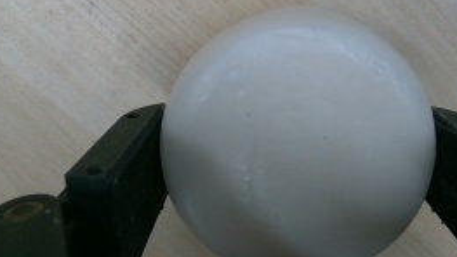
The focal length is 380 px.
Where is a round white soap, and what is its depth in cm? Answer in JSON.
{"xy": [298, 132], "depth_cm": 7.4}
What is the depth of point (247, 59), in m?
0.073
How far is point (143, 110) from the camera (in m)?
0.090
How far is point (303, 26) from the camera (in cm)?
7.4
